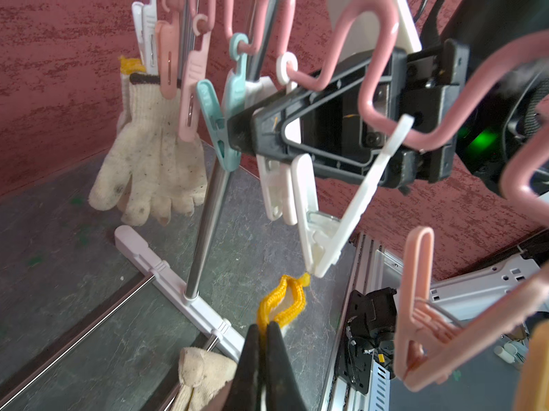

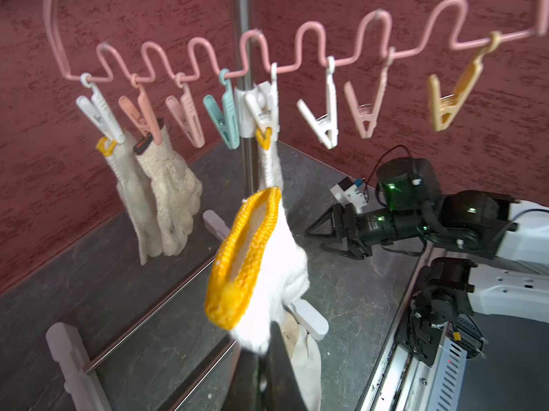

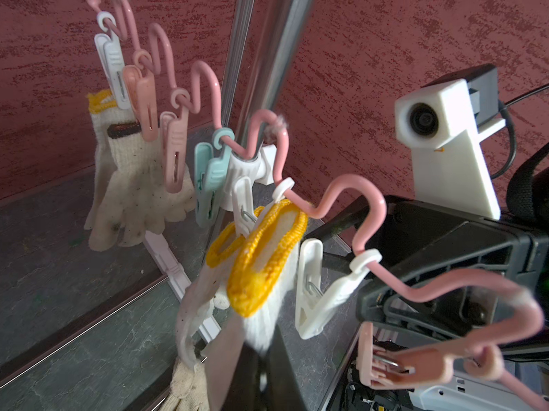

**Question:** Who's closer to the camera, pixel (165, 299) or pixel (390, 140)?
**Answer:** pixel (165, 299)

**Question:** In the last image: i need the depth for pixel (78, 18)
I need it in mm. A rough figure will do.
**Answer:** 369 mm

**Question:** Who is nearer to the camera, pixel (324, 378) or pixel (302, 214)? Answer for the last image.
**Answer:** pixel (302, 214)

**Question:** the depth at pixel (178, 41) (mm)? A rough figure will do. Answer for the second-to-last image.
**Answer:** 586 mm

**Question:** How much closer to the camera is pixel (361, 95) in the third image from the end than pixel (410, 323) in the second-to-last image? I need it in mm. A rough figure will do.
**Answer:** 410 mm

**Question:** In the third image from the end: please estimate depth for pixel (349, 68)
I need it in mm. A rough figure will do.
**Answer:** 107 mm

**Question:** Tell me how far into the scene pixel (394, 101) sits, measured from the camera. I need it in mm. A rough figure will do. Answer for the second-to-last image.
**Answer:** 615 mm

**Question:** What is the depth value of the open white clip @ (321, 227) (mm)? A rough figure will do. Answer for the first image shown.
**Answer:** 112 mm

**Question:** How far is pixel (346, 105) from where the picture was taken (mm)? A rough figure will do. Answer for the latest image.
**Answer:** 580 mm

